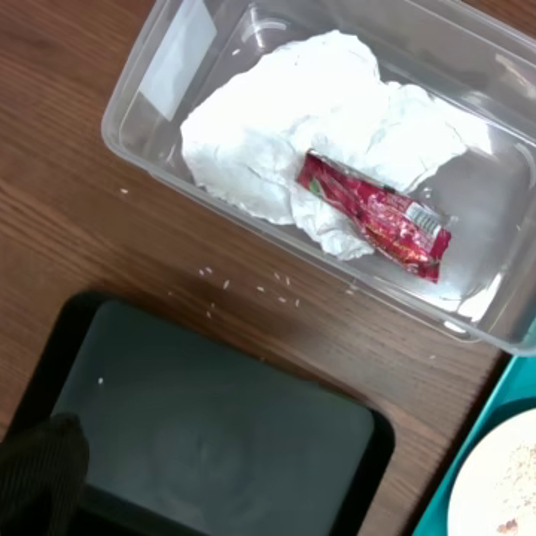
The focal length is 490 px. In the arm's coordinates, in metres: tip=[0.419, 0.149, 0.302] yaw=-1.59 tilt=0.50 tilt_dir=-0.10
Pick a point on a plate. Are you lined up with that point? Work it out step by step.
Plate: pixel (532, 422)
Where the gripper would land: (303, 326)
Error right in the image: about 0.187 m
Error up in the image: about -0.075 m
Image right, in the arm's axes = (cos(yaw), sin(yaw)) = (cos(-1.59), sin(-1.59)) = (-0.019, -1.000)
Image up, in the arm's axes = (-sin(yaw), cos(yaw)) = (1.000, -0.019)
Move = error right * image right + error up * image up = 0.187 * (-0.019, -1.000) + (-0.075) * (1.000, -0.019) = (-0.079, -0.186) m
Goal = tip + move = (0.419, 0.149) + (-0.079, -0.186) = (0.340, -0.037) m
Distance to move = sqrt((-0.079)^2 + (-0.186)^2) = 0.202 m
Lined up (within 0.02 m)? 0.202 >= 0.02, so no
